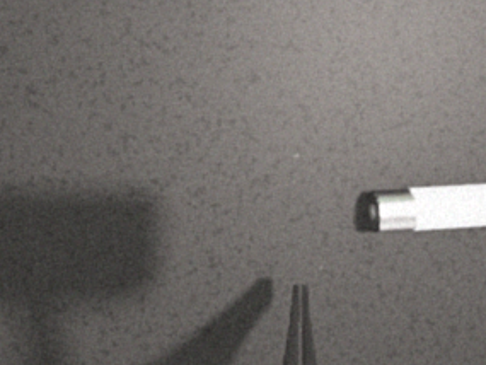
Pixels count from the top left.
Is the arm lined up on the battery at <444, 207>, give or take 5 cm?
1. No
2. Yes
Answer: 1
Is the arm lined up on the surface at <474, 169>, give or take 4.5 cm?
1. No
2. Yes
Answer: 1
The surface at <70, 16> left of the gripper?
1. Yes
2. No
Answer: 1
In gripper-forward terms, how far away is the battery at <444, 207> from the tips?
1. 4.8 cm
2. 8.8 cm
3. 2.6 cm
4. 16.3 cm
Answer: 3
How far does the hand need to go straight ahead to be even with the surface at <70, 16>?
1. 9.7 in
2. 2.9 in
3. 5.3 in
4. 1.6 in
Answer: 4
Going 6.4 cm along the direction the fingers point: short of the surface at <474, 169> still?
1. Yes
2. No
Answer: 2
